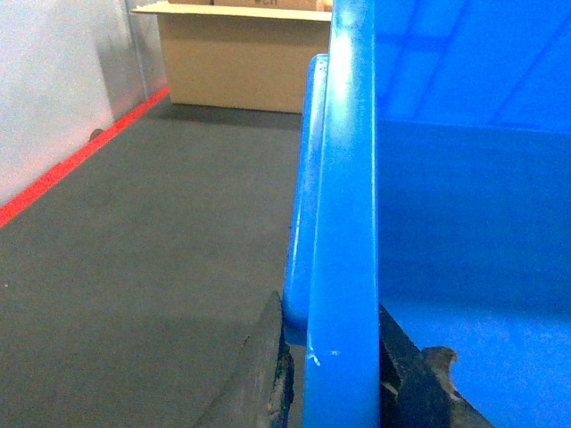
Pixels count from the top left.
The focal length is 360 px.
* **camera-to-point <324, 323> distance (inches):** 2.8
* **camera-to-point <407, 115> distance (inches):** 11.2
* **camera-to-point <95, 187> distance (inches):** 25.8
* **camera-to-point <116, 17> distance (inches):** 36.1
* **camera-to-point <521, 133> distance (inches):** 11.6
